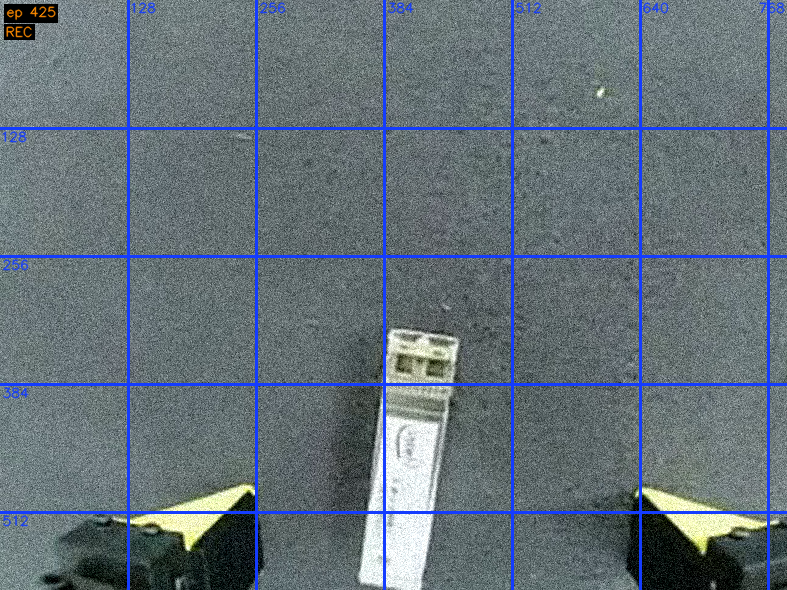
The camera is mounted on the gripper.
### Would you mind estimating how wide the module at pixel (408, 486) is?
Around 1.4 cm.

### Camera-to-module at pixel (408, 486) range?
Around 10.2 cm.

